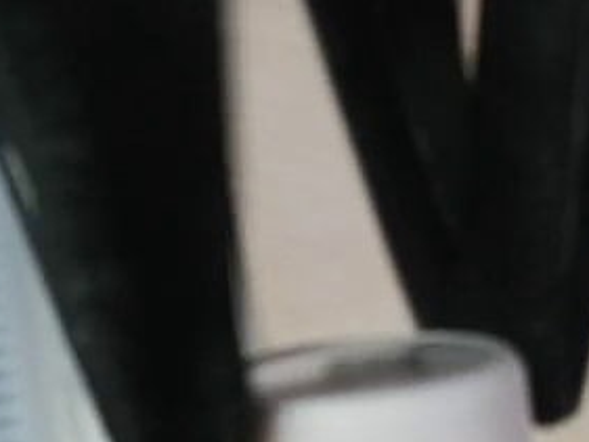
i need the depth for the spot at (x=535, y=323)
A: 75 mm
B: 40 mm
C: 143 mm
A
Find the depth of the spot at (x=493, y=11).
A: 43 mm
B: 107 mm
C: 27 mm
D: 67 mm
D
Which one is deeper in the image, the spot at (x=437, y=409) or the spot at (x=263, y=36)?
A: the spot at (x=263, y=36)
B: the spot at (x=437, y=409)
A
